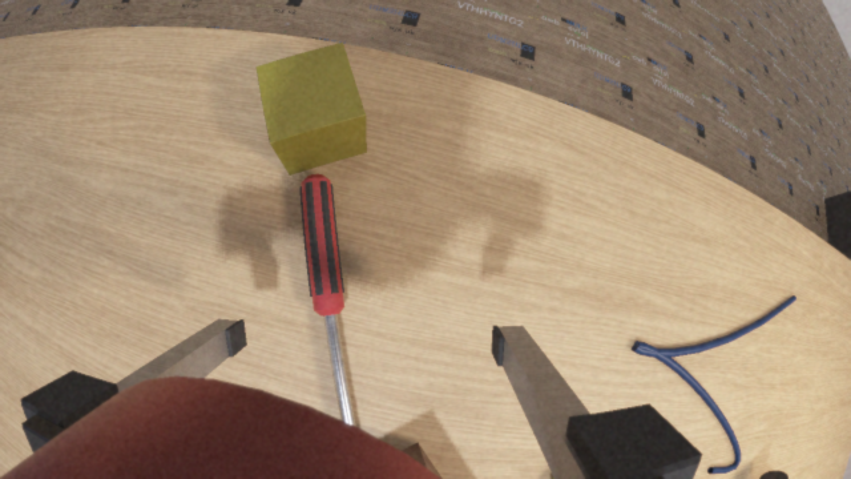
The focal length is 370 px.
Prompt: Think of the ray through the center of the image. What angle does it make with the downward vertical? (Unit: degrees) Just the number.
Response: 12

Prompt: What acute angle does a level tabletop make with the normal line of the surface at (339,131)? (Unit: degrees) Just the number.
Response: 0

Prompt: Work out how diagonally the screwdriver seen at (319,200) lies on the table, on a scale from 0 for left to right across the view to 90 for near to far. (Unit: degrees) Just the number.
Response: 81

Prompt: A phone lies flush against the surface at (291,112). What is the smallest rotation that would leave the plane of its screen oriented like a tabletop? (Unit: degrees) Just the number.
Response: 0

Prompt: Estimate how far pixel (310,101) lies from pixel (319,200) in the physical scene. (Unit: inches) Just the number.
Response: 2

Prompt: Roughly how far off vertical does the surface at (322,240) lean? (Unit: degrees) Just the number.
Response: 81

